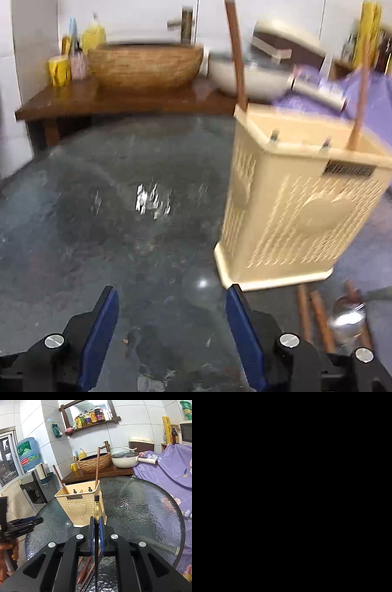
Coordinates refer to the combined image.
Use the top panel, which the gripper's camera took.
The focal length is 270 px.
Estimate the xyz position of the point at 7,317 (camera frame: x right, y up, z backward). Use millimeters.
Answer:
(-181, -114, -187)

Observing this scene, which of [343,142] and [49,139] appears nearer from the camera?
[343,142]

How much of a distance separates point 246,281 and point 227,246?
41mm

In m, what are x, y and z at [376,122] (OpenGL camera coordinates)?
(0.639, 0.275, -0.748)

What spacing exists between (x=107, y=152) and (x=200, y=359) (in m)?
0.38

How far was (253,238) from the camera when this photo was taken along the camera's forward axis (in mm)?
203

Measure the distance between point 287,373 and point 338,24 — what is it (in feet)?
4.86

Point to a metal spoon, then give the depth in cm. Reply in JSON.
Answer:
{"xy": [349, 318], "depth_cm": 20.5}

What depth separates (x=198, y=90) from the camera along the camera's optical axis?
0.82 meters

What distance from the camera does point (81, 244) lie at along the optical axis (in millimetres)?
276

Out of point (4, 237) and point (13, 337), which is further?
point (4, 237)

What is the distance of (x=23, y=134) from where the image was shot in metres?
0.75

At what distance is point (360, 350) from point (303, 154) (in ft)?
0.40

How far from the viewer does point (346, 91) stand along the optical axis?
894mm

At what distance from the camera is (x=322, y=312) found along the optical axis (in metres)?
0.23

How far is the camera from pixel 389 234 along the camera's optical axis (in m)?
0.35

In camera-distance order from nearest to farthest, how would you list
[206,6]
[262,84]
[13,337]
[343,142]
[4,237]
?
[13,337] → [343,142] → [4,237] → [262,84] → [206,6]

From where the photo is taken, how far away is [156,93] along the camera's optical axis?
0.76 meters
